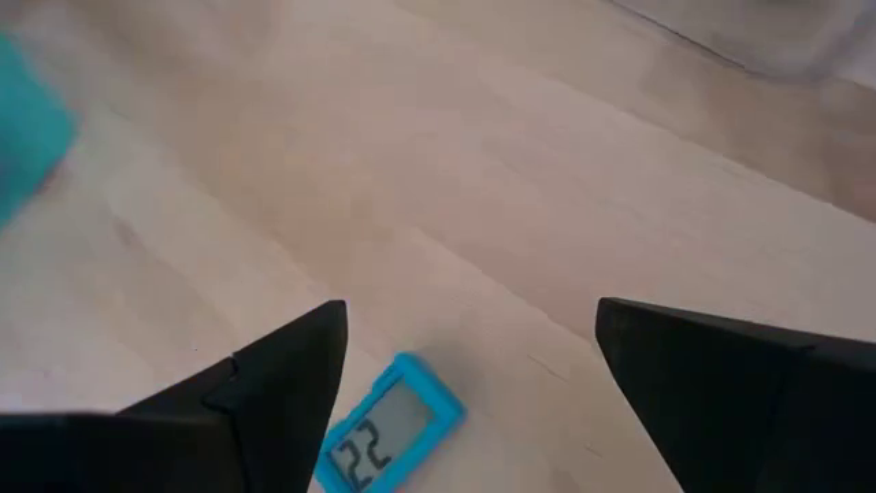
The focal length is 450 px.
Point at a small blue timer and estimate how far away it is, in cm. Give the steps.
Pixel: (385, 438)
Edges: (354, 407), (418, 467)
Apparent span = sqrt((418 - 354)^2 + (467 - 407)^2) = 88 px
Real span ≈ 3.5 cm
Distance = focal length * real span / apparent span = 450 * 3.5 / 88 = 17.9 cm
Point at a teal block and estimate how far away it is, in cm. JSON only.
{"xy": [21, 125], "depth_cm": 26.0}
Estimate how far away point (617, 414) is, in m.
0.170
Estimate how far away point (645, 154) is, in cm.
18.6
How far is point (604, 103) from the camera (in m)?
0.196
